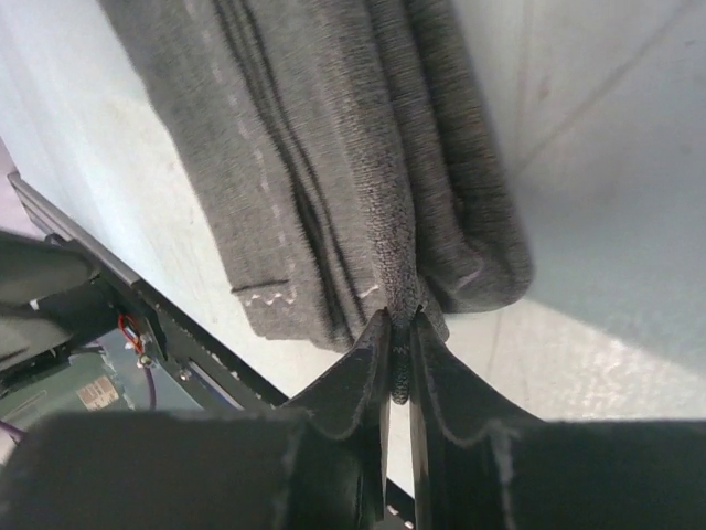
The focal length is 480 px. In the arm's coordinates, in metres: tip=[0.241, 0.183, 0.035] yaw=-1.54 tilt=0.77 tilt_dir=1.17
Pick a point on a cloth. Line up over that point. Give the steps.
Cloth: pixel (314, 98)
Spot straight below the gripper: (431, 296)
Gap right in the picture ≈ -0.053 m
Gap up in the picture ≈ 0.055 m
Picture right, in the arm's axes = (cos(yaw), sin(yaw)) = (cos(-1.54), sin(-1.54)) = (0.031, -1.000)
Picture up, in the arm's axes = (-sin(yaw), cos(yaw)) = (1.000, 0.031)
Move = gap right × picture right + gap up × picture up = -0.053 × (0.031, -1.000) + 0.055 × (1.000, 0.031) = (0.053, 0.055) m
New position = tip + move = (0.241, 0.183) + (0.053, 0.055) = (0.294, 0.238) m
Length of the move = √(0.053² + 0.055²) = 0.076 m
Lined up already (within 0.02 m)? 0.076 ≥ 0.02, so no
